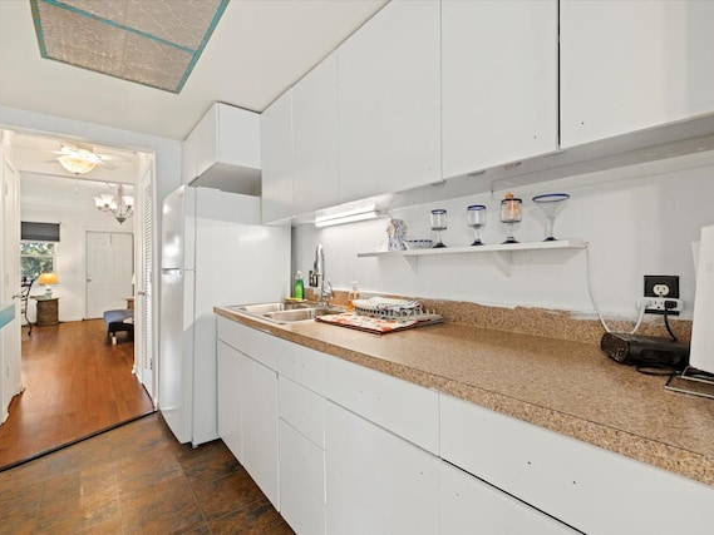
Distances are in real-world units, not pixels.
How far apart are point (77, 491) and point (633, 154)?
112 inches

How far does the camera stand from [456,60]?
1.17 metres

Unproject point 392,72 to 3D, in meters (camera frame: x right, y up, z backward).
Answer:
(0.14, 0.78, -1.39)

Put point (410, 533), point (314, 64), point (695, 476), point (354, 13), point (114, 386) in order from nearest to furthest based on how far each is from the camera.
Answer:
point (695, 476)
point (410, 533)
point (354, 13)
point (314, 64)
point (114, 386)

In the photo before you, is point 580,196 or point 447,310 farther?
point 447,310

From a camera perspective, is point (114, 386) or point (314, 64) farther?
point (114, 386)

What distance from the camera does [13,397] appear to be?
9.79 feet

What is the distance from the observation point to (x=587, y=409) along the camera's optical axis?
65 cm

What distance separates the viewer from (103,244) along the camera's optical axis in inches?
311

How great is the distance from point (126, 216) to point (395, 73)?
687 centimetres

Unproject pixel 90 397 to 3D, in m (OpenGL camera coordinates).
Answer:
(-2.39, -1.17, -3.10)

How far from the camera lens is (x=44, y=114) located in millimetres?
2410

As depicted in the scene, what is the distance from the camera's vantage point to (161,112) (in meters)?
2.40

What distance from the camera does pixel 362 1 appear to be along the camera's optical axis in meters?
1.43

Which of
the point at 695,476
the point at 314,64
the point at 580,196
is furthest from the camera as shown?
the point at 314,64

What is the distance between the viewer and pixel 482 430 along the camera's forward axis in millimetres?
767

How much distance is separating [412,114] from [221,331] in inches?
66.9

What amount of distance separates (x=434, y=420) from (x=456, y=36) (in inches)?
47.1

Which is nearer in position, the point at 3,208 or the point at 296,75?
the point at 296,75

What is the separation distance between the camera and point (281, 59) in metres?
1.82

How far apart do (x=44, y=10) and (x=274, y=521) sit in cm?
245

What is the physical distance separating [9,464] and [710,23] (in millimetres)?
3505

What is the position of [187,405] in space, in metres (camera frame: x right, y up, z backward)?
(-1.10, -0.89, -2.24)
